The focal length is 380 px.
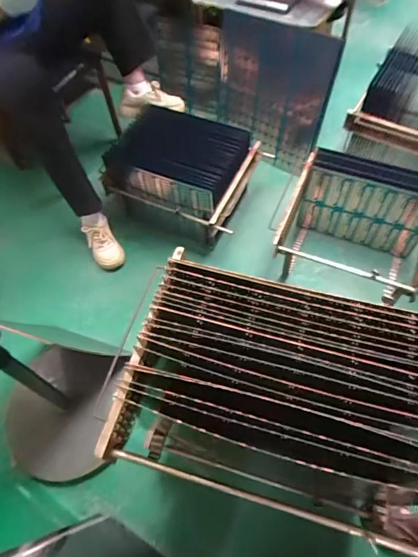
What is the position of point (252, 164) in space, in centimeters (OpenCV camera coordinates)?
(16.3, -43.1, 144.0)

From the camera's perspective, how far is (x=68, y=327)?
4.205ft

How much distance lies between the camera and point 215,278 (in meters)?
0.662

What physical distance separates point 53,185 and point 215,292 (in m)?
1.034

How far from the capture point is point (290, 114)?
1.556m

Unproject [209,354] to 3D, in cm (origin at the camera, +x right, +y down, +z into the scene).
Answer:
(0.1, 11.9, 60.0)

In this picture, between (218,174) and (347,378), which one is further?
(218,174)

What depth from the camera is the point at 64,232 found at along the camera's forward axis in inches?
58.66

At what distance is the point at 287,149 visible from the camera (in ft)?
5.318

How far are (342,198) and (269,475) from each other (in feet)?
2.914

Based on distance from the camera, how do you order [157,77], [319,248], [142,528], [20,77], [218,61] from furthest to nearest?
1. [157,77]
2. [218,61]
3. [319,248]
4. [20,77]
5. [142,528]

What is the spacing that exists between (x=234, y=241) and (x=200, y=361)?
1101 mm

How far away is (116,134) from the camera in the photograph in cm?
170.1

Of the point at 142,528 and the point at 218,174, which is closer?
the point at 142,528

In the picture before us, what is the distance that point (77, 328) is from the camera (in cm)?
128.4

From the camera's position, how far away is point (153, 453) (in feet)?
2.670

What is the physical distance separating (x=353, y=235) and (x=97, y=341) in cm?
98.8

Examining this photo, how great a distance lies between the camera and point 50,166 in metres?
1.305

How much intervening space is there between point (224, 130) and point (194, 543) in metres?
1.245

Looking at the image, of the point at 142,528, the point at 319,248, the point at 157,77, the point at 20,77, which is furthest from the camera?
the point at 157,77

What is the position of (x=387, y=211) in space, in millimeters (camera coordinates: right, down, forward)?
(591, -221, 1259)

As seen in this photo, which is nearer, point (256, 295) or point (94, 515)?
point (256, 295)

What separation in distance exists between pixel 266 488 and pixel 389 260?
918mm
